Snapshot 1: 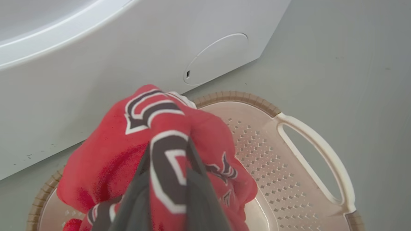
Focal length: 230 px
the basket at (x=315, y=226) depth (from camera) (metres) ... 0.293
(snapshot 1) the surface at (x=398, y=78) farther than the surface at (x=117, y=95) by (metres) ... 0.182
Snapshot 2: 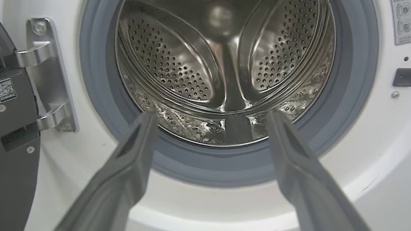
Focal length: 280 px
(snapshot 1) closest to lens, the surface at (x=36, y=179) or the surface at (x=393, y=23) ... surface at (x=36, y=179)
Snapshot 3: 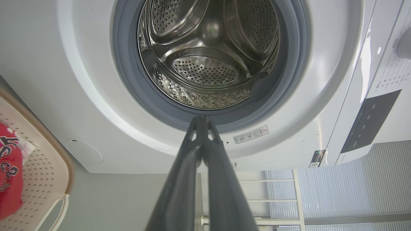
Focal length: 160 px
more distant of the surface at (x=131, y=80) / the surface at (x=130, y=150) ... surface at (x=130, y=150)
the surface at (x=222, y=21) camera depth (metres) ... 0.584
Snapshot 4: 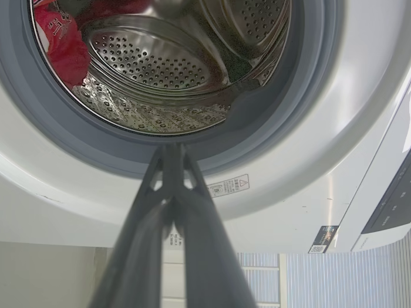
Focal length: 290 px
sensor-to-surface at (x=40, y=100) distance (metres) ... 0.318
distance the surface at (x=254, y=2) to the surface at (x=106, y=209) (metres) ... 0.499
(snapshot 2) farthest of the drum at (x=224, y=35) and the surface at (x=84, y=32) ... drum at (x=224, y=35)
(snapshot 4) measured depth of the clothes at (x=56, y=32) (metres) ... 0.438
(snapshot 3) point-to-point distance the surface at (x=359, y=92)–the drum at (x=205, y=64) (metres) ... 0.533
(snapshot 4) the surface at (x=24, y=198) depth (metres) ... 0.377
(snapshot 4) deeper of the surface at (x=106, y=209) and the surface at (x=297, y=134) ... surface at (x=106, y=209)
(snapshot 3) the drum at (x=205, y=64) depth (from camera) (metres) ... 0.701
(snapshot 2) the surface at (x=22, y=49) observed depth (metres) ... 0.316
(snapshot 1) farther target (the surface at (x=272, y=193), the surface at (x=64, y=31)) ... surface at (x=272, y=193)
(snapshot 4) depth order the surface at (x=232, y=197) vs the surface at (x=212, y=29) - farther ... surface at (x=212, y=29)
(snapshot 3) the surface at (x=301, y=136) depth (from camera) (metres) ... 0.346
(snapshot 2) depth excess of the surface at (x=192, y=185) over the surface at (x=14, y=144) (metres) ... 0.116
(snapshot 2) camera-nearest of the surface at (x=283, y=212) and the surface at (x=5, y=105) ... surface at (x=5, y=105)
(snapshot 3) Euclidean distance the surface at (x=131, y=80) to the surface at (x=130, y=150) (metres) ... 0.201
